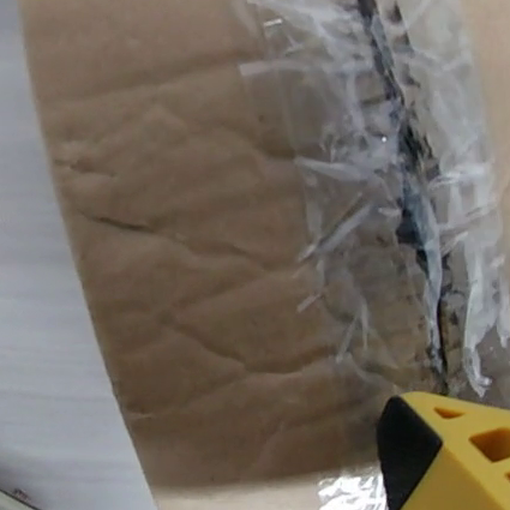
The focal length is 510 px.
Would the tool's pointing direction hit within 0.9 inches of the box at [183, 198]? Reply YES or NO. NO
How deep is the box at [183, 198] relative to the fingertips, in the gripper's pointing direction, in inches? 0.9
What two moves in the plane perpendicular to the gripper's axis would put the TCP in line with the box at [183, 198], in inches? left 0.1, then up 1.6
